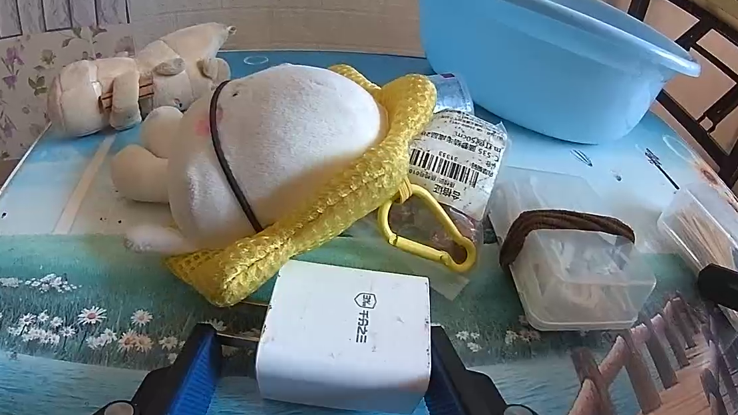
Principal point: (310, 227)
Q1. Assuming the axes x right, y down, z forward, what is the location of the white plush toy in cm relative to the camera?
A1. [-1.4, -2.5, 11.9]

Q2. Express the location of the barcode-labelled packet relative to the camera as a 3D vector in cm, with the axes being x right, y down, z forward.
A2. [5.9, -2.6, 15.8]

